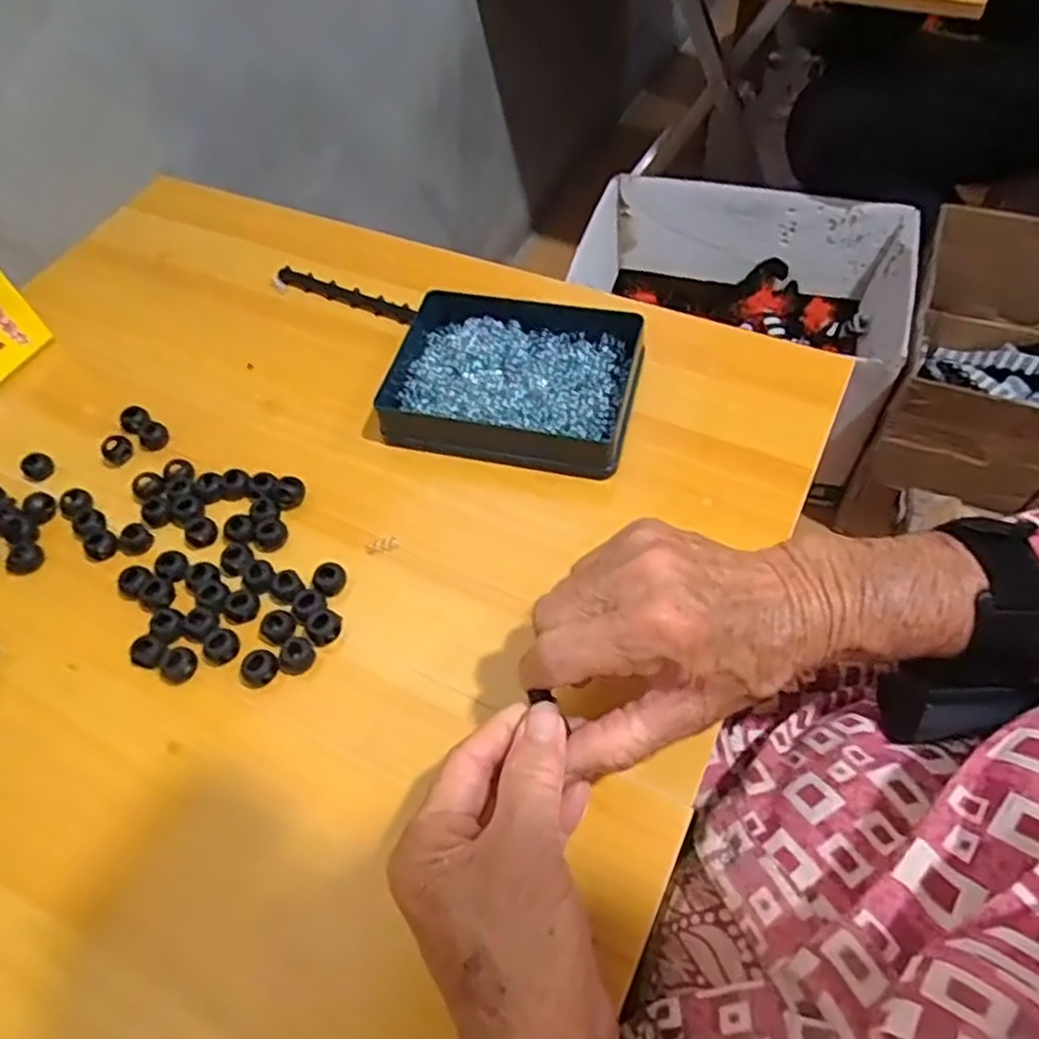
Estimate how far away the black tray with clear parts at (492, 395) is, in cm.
44.5
